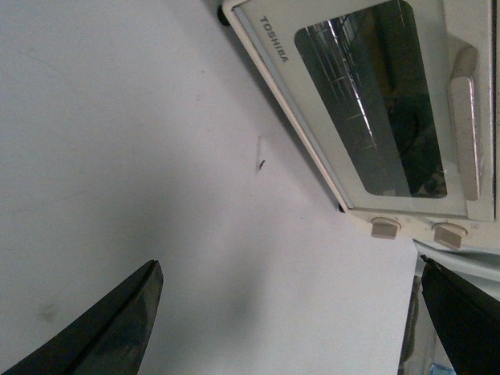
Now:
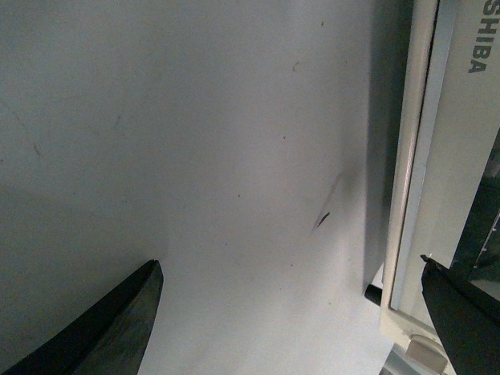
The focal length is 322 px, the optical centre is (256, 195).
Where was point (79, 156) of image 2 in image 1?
[125, 169]
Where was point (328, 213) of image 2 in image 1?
[264, 160]
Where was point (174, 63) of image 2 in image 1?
[143, 124]
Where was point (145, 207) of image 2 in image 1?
[155, 181]
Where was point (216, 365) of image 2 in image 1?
[225, 256]
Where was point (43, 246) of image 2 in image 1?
[126, 204]
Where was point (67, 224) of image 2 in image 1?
[130, 194]
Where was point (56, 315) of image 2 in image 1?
[139, 229]
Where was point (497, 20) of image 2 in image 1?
[278, 39]
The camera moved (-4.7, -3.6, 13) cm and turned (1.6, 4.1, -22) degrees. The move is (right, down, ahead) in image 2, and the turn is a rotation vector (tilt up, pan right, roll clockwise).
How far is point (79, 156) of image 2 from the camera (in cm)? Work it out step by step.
In image 1: (125, 169)
Lens distortion: small
Without the rotation = (125, 169) rotated by (-1.6, -4.1, 22) degrees = (117, 124)
Disparity in x = 117 - 79 = 38 px
Pixels from centre = 117 - 256 = -139 px
Depth = (focal length × move right - pixels from centre × move ahead) / disparity = (322 × (-4.7) - (-139) × 13) / 38 = (-1513.4 - (-1807)) / 38 = 293.6 / 38 = 7.7 cm
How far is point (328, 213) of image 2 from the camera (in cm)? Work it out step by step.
In image 1: (264, 160)
Lens distortion: small
Without the rotation = (264, 160) rotated by (-1.6, -4.1, 22) degrees = (252, 170)
Disparity in x = 252 - 328 = -76 px
Pixels from centre = 252 - 256 = -4 px
Depth = (focal length × move right - pixels from centre × move ahead) / disparity = (322 × (-4.7) - (-4) × 13) / (-76) = (-1513.4 - (-52)) / (-76) = -1461.4 / (-76) = 19.2 cm
